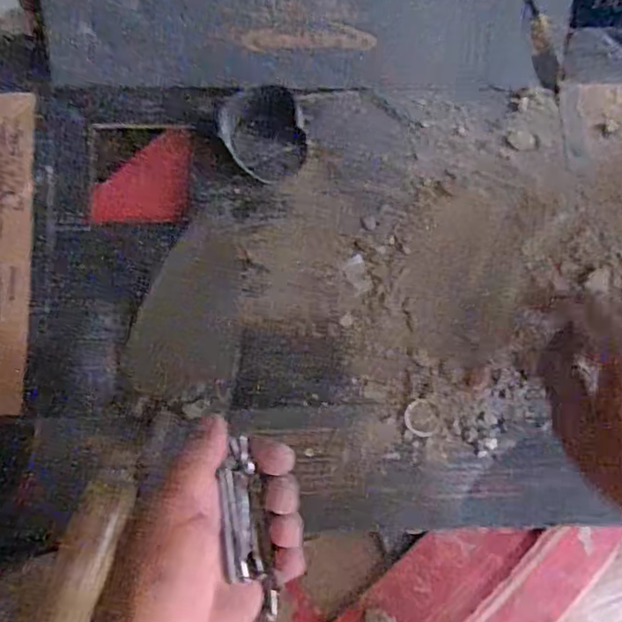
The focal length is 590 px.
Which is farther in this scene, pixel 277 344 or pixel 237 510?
pixel 277 344

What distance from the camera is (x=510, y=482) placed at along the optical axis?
39.6 centimetres

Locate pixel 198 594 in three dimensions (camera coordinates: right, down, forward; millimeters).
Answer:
(-49, 124, 257)

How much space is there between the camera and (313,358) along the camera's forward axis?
0.42 metres

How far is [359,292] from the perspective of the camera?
42.5 centimetres

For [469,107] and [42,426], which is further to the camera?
[469,107]

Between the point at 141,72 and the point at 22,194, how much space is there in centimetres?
13.1

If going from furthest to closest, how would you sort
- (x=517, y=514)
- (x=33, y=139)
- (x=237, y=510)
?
(x=33, y=139) → (x=517, y=514) → (x=237, y=510)

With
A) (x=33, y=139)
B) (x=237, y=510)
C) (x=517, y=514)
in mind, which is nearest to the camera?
(x=237, y=510)

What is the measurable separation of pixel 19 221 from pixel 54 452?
0.584ft

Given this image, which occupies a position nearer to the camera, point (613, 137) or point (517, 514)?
point (517, 514)

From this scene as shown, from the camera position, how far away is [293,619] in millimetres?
386

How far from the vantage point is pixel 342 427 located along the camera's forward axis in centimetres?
40.6

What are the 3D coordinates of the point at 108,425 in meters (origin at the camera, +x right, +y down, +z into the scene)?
(-0.143, 0.081, 0.416)

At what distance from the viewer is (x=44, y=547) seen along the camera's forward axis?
395mm

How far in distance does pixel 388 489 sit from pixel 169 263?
0.23 m

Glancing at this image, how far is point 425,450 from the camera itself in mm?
400

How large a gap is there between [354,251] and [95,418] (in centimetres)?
22.2

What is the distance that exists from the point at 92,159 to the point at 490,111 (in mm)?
319

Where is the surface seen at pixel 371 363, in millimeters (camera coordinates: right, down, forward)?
(42, 37, 411)

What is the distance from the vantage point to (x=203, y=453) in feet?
0.99

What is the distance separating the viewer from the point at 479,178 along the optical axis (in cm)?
46.2

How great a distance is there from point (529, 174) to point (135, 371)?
1.105 feet
